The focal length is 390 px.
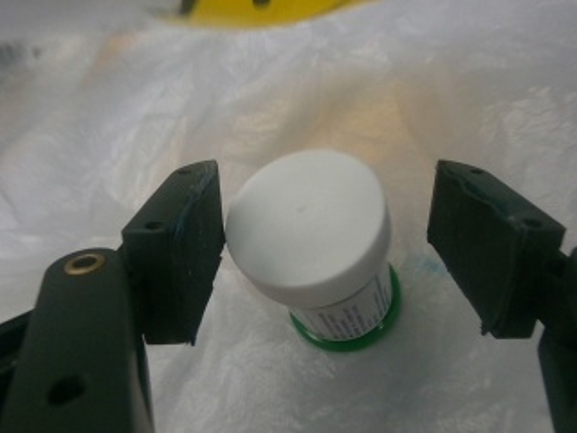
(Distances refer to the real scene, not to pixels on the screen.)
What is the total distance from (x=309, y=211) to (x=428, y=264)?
2.69 inches

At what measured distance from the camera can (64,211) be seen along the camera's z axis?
21.5cm

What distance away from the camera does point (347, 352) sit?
127 millimetres

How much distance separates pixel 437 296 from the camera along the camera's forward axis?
5.04 inches

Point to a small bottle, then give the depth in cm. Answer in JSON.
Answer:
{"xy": [312, 240], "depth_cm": 8.2}

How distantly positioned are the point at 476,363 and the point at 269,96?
16.3 cm

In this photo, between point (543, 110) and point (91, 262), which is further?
point (543, 110)

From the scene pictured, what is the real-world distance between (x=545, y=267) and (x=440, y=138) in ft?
0.349

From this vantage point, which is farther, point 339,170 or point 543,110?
point 543,110

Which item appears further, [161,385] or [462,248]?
[161,385]

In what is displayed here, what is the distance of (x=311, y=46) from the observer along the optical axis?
0.231 m

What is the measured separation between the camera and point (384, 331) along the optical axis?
4.98 inches

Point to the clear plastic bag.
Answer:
(467,100)

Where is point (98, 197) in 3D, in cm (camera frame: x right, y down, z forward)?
(-10.1, -1.0, 21.2)

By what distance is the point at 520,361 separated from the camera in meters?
0.110

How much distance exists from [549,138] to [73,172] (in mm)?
242

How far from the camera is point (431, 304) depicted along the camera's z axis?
0.418 feet

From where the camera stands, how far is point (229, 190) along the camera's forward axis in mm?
184

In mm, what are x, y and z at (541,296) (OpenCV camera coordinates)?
(46, 15, 69)
